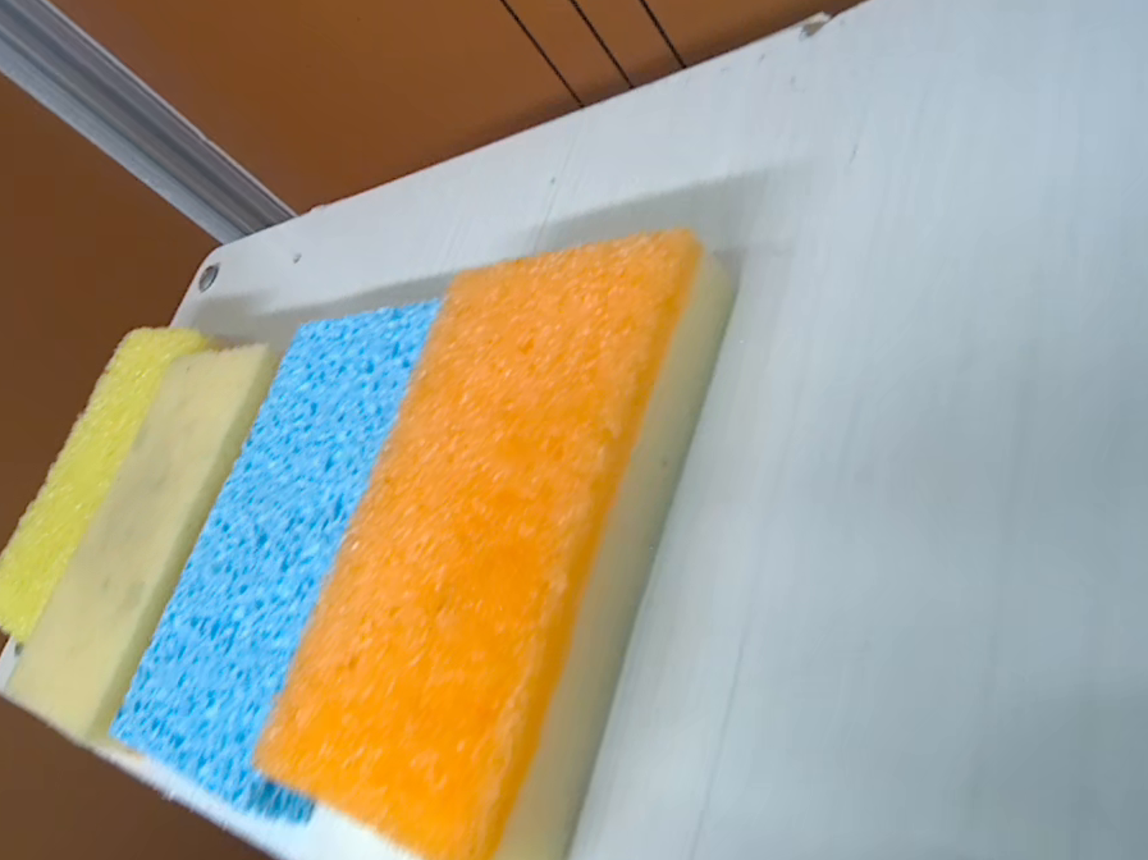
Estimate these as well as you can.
Placing cropped thumbnails of the orange sponge @ (438, 713) and the blue sponge @ (233, 623) side by side in their original left-to-right order, which would be at the right end, the orange sponge @ (438, 713) or the blue sponge @ (233, 623)? -> The orange sponge.
If the orange sponge @ (438, 713) were moved slightly rightward in the frame, would it get farther from the blue sponge @ (233, 623) in the image? -> Yes.
